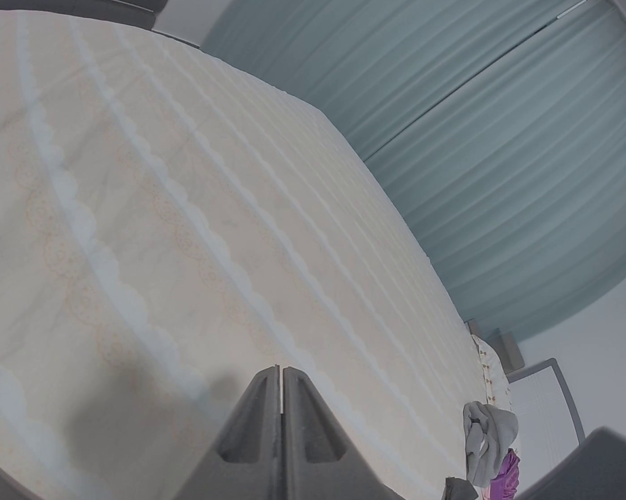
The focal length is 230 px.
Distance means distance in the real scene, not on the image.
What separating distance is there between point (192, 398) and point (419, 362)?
15.03 inches

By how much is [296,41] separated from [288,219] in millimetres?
1634

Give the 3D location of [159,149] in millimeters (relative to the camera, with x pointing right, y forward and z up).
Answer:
(-132, 167, 90)

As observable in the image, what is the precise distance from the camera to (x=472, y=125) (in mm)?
1079

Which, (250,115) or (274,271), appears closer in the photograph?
(274,271)

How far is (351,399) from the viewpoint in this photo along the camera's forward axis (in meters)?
0.20

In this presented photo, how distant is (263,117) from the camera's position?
0.40 meters

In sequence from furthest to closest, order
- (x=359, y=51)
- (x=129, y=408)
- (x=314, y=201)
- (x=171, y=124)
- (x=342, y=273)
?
1. (x=359, y=51)
2. (x=314, y=201)
3. (x=342, y=273)
4. (x=171, y=124)
5. (x=129, y=408)

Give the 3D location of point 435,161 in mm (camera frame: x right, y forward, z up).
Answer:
(708, 1224, 505)

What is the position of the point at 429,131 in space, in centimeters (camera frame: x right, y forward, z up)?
(66.9, 117.6, 66.5)

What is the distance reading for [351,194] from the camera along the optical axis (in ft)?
1.84

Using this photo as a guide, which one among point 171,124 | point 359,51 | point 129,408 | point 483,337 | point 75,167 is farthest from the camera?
point 483,337

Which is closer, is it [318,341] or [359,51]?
[318,341]

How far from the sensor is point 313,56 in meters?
1.22

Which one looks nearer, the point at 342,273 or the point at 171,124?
the point at 171,124

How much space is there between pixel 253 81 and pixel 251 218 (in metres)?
0.53

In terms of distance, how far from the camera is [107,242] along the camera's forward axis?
10.3cm

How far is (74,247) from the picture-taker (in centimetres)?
8.6

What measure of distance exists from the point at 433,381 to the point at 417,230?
115.4cm

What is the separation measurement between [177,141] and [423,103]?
140.4cm

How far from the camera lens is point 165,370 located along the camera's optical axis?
9.9 cm

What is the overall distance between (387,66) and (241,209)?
1.45m

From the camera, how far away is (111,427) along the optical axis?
64 mm
